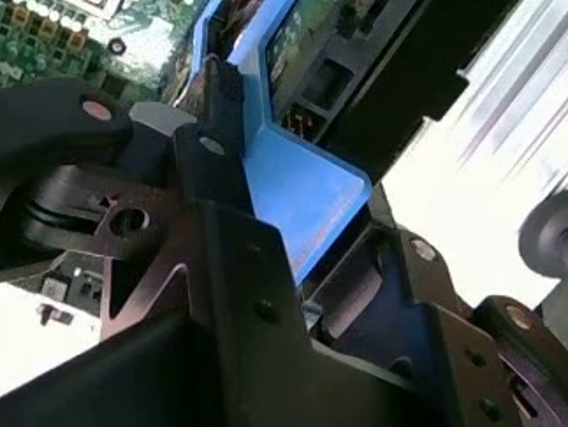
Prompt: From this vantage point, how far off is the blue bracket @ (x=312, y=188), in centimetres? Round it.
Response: Approximately 13 centimetres.

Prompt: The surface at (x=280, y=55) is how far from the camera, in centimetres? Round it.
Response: Approximately 15 centimetres.

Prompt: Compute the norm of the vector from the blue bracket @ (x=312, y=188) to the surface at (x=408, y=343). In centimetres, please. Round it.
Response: Approximately 4 centimetres.

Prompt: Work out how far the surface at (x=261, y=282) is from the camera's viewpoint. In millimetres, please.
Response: Approximately 86 millimetres.

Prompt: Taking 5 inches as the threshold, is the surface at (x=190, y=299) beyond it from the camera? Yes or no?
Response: No.

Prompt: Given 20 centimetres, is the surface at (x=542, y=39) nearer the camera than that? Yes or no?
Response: No.

